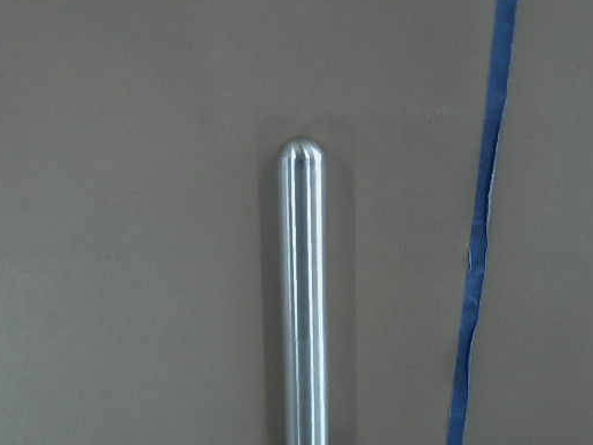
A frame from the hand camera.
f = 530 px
* **depth to the point at column 463, row 279:** 28.3 cm
* **the point at column 313, row 413 z distance from camera:** 28.9 cm
* **the point at column 302, row 198 depth estimate:** 26.4 cm
* **the point at column 414, row 171 range from camera:** 26.6 cm
* **the point at column 302, row 198 / the point at column 414, row 171 distance:** 5.8 cm
* **the point at column 138, row 301 distance to camera:** 29.8 cm
* **range to the point at column 52, row 116:** 26.8 cm
* **depth to the point at column 161, row 153:** 27.0 cm
